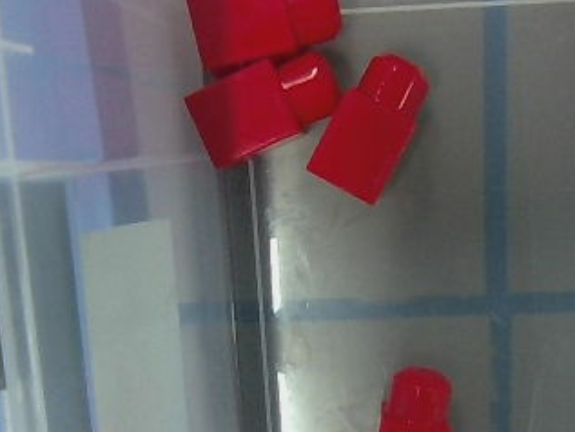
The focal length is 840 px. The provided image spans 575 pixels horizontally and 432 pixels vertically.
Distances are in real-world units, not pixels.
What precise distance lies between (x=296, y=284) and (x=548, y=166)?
4.85 inches

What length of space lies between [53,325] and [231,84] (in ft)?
0.47

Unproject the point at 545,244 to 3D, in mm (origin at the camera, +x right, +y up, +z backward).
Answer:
(115, -12, -369)

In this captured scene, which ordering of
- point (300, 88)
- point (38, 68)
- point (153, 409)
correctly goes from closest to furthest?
point (38, 68)
point (153, 409)
point (300, 88)

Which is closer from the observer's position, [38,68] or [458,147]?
[38,68]

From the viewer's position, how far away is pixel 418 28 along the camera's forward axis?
0.36 m

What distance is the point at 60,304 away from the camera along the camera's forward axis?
0.23 m

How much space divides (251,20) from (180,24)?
2.7 cm

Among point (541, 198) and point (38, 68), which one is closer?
point (38, 68)

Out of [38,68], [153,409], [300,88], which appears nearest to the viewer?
[38,68]

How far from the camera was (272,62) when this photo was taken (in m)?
0.34

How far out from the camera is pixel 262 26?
336mm

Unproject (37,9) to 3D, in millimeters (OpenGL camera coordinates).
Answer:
(-63, 52, -227)

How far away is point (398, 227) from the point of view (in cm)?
37.4

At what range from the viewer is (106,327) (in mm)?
252

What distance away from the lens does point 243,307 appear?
383 millimetres

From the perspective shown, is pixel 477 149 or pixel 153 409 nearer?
pixel 153 409

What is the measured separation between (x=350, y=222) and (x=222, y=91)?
0.08m

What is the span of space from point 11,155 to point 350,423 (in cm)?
22.3

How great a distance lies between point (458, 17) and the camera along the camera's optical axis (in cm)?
36.3

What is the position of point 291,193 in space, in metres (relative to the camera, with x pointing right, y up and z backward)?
(0.002, 0.010, -0.376)

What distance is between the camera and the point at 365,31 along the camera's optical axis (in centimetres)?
36.6

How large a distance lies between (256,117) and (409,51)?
7.6 centimetres
